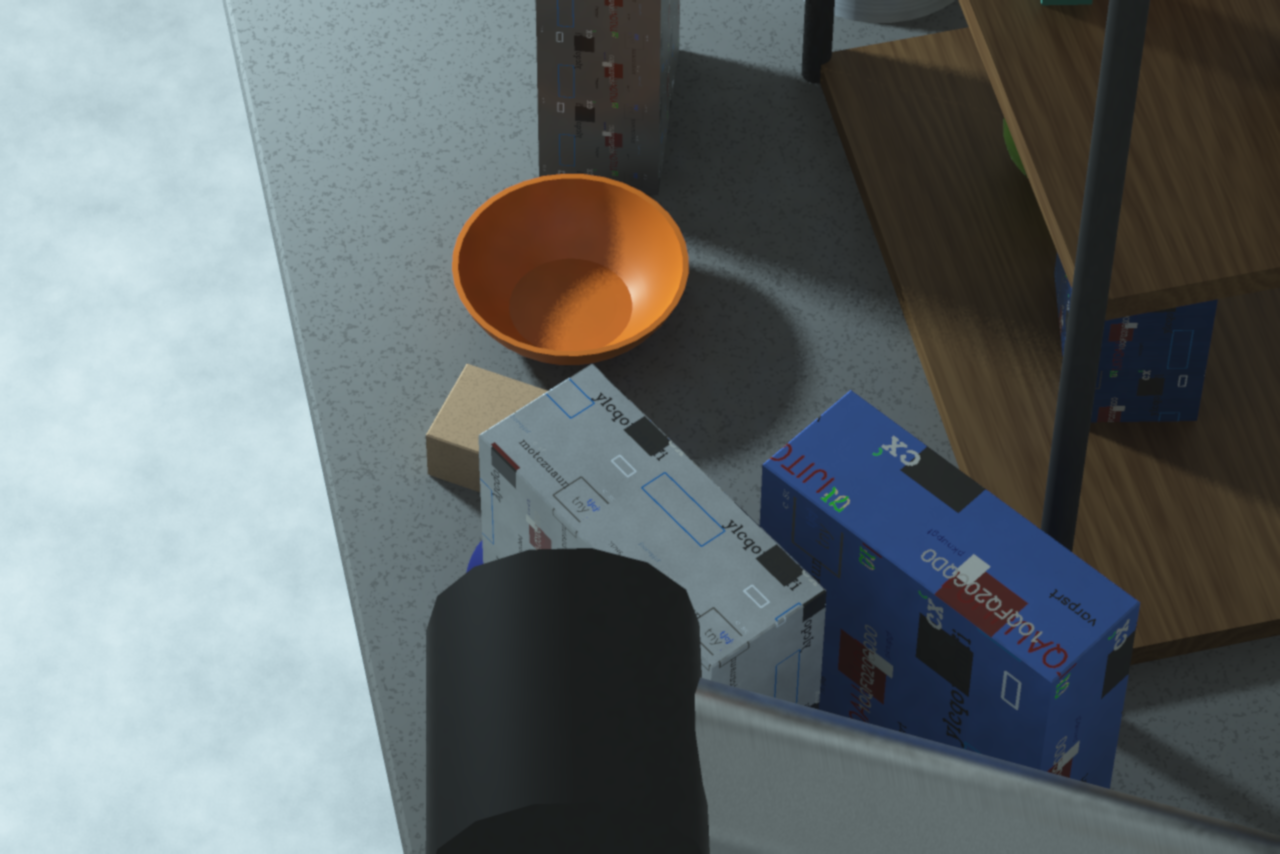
How far off is the bowl located at (570, 268) from whoever took this picture in m?
Answer: 2.22
What distance is there between the point at (664, 222) and the box located at (948, 601) in m?
Answer: 0.41
Find the distance between the box located at (948, 601) and the camera. Use m.
Answer: 1.84
Can you tell how far the point at (664, 222) is from the camera in m?
Answer: 2.20
Find the depth of the point at (627, 195). Use m.
Answer: 2.21
